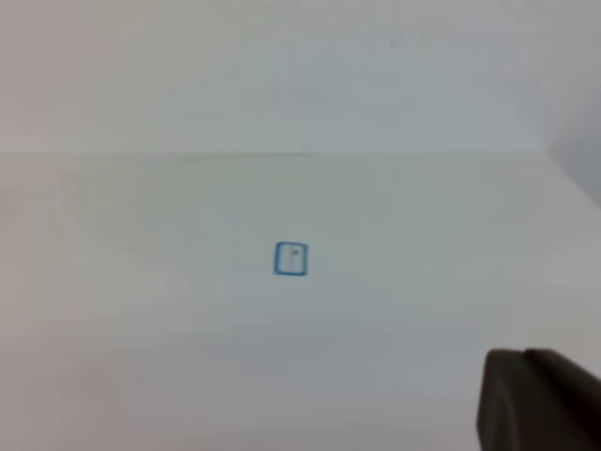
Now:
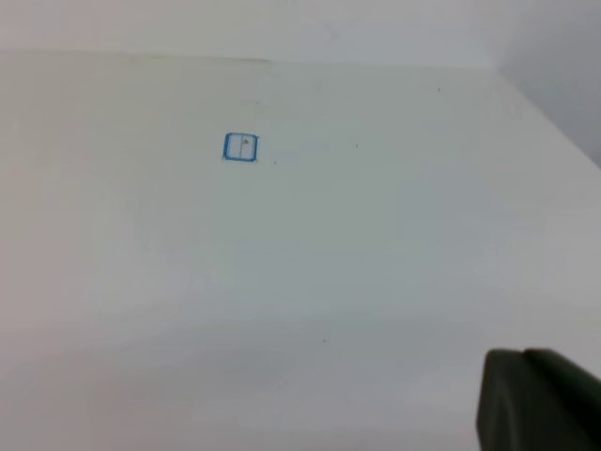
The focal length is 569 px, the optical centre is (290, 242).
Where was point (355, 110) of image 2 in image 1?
[404, 210]
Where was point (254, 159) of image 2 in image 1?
[304, 272]
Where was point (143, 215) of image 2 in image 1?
[197, 343]
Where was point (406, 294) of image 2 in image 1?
[457, 437]
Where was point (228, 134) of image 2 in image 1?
[278, 244]
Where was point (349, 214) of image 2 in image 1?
[399, 338]
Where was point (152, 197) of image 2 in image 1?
[206, 322]
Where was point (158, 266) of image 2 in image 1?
[211, 404]
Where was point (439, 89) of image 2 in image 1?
[488, 182]
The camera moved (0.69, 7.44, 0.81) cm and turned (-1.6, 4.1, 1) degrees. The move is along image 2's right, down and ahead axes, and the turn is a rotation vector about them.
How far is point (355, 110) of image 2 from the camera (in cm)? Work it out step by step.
Match in image 1: (404, 210)
Lens distortion: small
Corrected for the turn = (404, 210) rotated by (1.6, -4.1, -1) degrees = (362, 193)
Disparity in y = 193 - 110 = 83 px
Pixels from centre = 193 - 242 = -49 px
Depth = (focal length * move down - pixels from centre * move ahead) / disparity = (569 * 7.44 - (-49) * 0.81) / 83 = (4233.36 - (-39.69)) / 83 = 4273.05 / 83 = 51.5 cm
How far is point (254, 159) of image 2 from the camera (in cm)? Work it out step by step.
Match in image 1: (304, 272)
Lens distortion: small
Corrected for the turn = (304, 272) rotated by (1.6, -4.1, -1) degrees = (264, 256)
Disparity in y = 256 - 159 = 97 px
Pixels from centre = 256 - 242 = 14 px
Depth = (focal length * move down - pixels from centre * move ahead) / disparity = (569 * 7.44 - 14 * 0.81) / 97 = (4233.36 - 11.34) / 97 = 4222.02 / 97 = 43.5 cm
